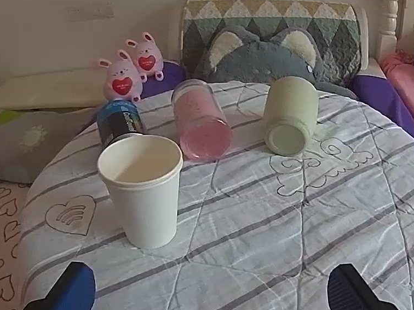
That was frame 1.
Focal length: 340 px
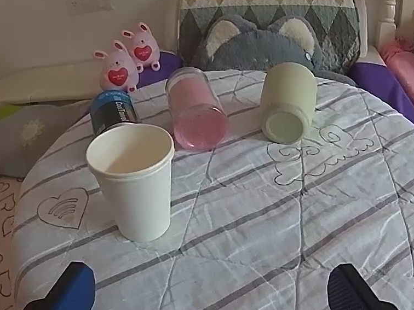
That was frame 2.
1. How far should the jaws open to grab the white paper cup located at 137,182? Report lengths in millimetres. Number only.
62
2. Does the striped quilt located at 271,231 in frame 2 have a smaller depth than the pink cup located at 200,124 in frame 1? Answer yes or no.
yes
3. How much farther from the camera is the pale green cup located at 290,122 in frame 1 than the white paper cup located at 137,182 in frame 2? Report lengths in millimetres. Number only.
152
